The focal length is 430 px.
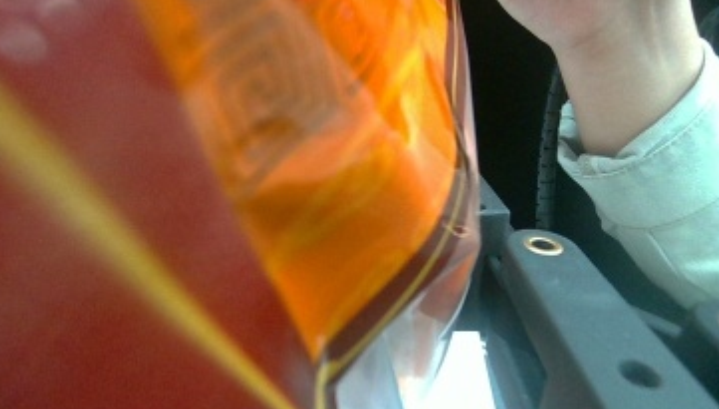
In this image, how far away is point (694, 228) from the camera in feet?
0.866

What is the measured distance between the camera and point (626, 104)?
25.4 centimetres

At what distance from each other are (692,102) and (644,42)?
4.5 cm

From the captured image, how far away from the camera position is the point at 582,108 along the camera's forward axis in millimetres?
269

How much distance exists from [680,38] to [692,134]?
0.054 metres

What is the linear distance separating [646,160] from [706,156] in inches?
1.17

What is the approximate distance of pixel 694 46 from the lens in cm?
23.8

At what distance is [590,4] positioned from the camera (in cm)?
22.4

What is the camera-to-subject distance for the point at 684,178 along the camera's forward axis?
0.838 feet

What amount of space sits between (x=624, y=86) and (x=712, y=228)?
0.100 metres

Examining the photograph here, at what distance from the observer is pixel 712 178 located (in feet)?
0.829

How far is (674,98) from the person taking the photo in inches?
9.75

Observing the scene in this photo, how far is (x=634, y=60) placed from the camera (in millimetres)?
238

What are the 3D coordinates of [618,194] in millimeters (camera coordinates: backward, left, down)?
(-272, -161, -6)

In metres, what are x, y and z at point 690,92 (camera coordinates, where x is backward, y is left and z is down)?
(-0.243, -0.183, -0.062)

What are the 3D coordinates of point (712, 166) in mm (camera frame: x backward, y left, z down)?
(-251, -201, -22)
